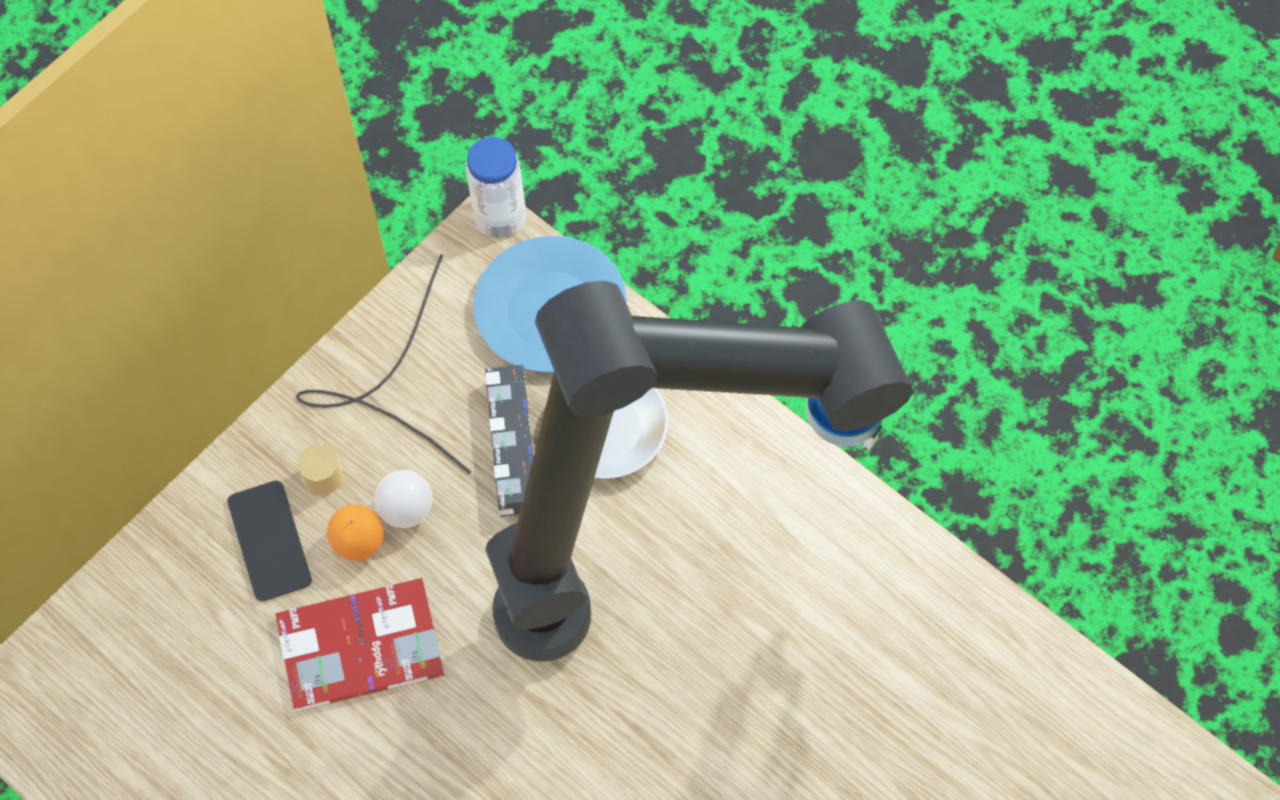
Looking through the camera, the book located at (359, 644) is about 8.8 feet away.
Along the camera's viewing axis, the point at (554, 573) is 8.2 feet out.
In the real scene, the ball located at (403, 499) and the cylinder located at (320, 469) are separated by 0.4 feet, point to point.
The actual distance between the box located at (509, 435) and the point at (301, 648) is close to 1.2 feet.
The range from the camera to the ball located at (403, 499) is 8.9 feet.
